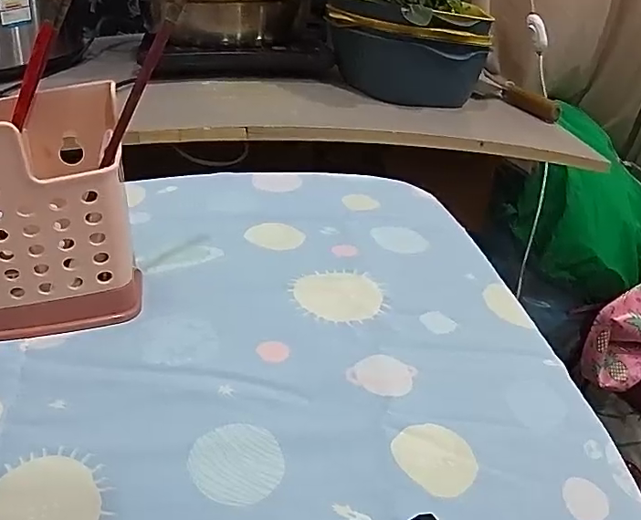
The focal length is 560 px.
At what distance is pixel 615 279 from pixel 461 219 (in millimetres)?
289

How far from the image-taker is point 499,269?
3.137 feet

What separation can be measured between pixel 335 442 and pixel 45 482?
0.147 meters

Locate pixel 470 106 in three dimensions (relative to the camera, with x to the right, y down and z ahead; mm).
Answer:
(229, -230, 801)

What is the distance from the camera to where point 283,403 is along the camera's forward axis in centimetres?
29.6

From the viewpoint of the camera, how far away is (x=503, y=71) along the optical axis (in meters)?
1.075

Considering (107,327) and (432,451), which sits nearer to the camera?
(432,451)

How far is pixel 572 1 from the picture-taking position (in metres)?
1.004

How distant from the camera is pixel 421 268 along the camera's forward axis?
0.436m

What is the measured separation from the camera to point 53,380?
0.294 metres

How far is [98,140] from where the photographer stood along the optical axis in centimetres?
33.8

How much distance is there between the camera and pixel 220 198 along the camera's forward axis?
509 millimetres

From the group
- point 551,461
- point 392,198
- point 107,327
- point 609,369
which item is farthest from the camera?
point 609,369

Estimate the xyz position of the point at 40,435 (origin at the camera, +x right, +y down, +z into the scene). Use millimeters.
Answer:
(-145, 90, 259)

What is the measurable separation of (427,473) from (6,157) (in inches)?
10.86

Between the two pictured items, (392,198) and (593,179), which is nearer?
(392,198)

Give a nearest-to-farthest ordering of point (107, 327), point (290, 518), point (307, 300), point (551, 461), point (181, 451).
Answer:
point (290, 518) → point (181, 451) → point (551, 461) → point (107, 327) → point (307, 300)

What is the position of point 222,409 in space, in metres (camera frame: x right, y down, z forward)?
(-0.051, 0.079, 0.288)

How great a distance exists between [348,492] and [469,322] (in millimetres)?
171

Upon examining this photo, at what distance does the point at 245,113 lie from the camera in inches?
25.32

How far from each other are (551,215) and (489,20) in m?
0.324

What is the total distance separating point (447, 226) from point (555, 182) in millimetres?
438

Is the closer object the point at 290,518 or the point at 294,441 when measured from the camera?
the point at 290,518
